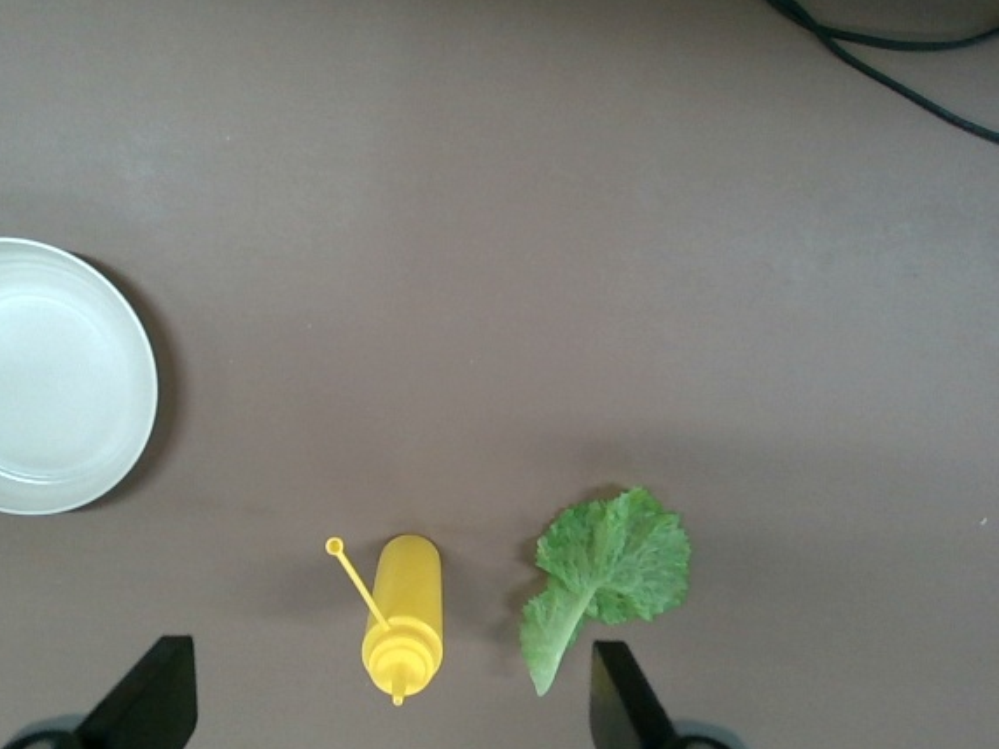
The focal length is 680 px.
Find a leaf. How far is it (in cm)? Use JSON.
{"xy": [611, 555], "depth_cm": 50.7}
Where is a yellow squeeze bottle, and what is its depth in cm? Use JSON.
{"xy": [401, 646], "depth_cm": 38.2}
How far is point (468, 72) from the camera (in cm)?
46.6
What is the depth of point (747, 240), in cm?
48.9
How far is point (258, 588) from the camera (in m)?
0.533
